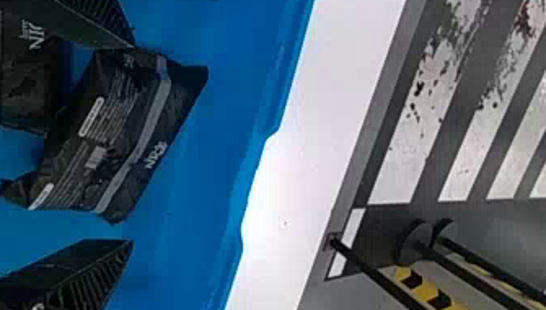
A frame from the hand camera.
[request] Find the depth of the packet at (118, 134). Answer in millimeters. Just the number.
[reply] 213
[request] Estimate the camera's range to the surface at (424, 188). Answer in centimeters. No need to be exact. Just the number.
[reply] 216
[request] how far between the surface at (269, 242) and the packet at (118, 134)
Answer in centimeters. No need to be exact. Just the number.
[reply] 22
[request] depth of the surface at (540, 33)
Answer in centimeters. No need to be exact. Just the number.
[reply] 226
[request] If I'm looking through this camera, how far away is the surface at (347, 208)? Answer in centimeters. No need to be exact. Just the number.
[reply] 178
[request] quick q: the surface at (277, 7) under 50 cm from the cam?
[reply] Yes
